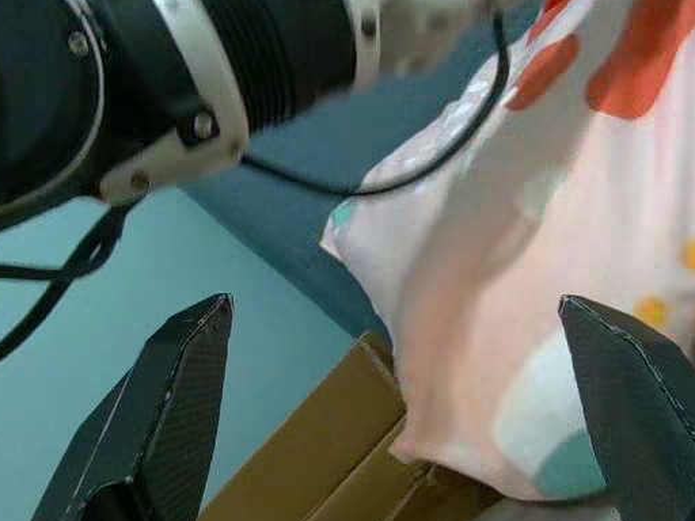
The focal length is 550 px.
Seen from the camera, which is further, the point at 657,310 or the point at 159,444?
the point at 657,310

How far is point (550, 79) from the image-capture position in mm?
264

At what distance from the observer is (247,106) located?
0.154 metres

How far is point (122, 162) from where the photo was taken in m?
0.144

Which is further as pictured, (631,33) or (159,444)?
(631,33)

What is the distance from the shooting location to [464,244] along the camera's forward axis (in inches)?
10.83

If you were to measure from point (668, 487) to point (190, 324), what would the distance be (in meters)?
0.075

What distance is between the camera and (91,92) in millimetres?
125

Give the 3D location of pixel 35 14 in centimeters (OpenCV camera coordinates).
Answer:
(-6.8, -5.4, 11.7)

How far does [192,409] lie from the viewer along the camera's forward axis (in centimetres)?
8.4

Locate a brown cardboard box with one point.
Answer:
[322,476]

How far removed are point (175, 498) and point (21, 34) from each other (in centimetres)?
10.2

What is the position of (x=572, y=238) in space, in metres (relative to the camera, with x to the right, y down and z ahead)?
(0.096, -0.010, 0.233)

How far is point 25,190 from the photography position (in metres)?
0.124

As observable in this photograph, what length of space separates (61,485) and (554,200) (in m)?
0.227

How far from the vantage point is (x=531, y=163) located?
259 mm
